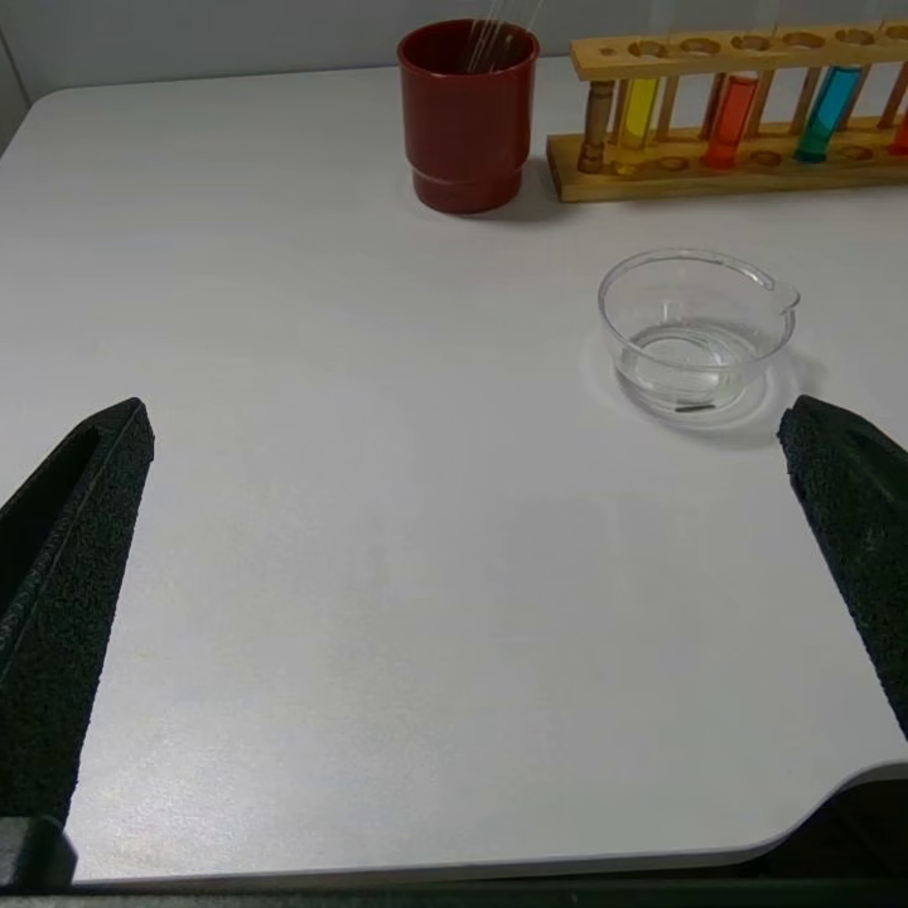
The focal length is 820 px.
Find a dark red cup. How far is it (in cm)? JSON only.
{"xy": [469, 109], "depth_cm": 45.4}
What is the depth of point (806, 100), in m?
0.49
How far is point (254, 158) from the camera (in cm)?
55.2
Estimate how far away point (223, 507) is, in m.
0.36
